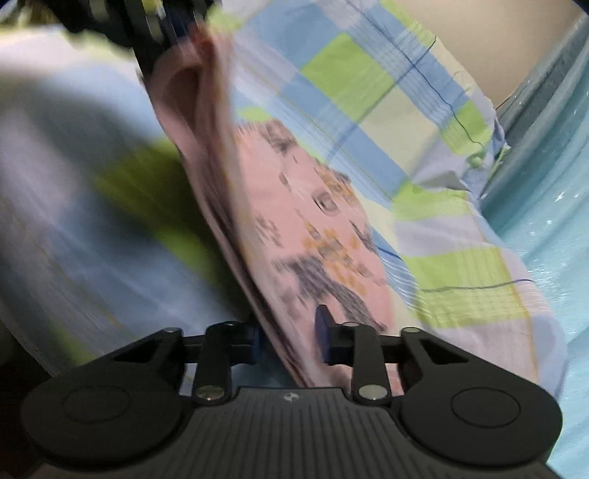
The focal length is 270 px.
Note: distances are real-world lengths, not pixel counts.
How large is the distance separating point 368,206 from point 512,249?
405 millimetres

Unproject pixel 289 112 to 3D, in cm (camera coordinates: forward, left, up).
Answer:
(55.3, 0.3, 30.1)

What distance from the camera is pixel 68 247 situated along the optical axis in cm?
13.0

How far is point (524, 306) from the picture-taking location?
0.309m

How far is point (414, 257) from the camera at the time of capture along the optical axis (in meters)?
0.486

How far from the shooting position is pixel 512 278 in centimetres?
35.4

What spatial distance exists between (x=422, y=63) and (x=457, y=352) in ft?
2.336

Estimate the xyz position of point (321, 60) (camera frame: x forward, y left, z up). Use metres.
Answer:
(0.509, -0.068, 0.421)

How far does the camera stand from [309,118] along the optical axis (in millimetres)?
571

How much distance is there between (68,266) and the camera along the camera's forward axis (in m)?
0.125

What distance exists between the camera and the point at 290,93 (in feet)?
1.776

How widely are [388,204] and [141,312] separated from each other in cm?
59.6

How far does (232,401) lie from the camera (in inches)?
2.29

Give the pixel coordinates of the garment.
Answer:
(294, 227)

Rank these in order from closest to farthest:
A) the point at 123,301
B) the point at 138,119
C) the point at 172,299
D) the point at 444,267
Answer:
the point at 123,301 < the point at 172,299 < the point at 138,119 < the point at 444,267

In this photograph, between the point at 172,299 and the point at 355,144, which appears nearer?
the point at 172,299

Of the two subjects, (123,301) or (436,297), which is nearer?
(123,301)

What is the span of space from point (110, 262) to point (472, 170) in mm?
800
